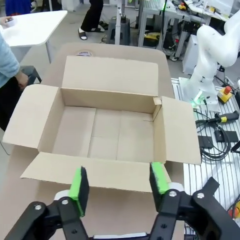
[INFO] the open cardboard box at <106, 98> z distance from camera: 64 cm
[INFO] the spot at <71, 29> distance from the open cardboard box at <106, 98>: 268 cm
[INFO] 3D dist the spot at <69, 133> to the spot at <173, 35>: 250 cm
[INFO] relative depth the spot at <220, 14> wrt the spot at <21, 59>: -41 cm
